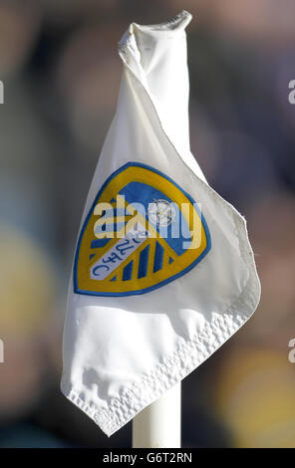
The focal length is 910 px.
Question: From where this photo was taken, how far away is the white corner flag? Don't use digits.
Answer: eight hundred eighty-nine millimetres

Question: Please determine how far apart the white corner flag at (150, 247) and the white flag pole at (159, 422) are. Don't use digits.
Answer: one hundred eighty-three millimetres

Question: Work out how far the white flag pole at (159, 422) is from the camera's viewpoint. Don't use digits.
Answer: nine hundred twenty-five millimetres

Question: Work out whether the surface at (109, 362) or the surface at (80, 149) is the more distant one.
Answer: the surface at (80, 149)

